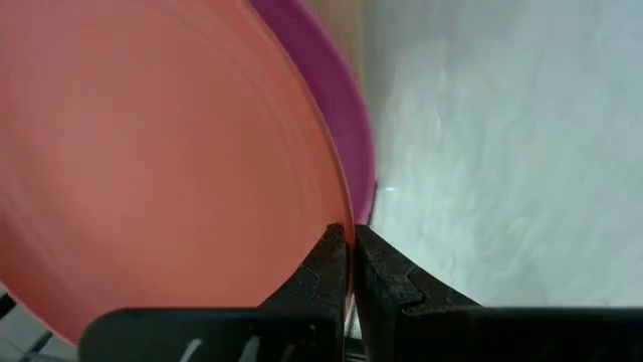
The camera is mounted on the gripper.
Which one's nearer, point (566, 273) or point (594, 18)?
Point (594, 18).

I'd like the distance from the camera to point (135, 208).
Approximately 14.8 cm.

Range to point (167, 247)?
Approximately 15.1 cm.

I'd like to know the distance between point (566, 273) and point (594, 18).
Approximately 17.5 cm.

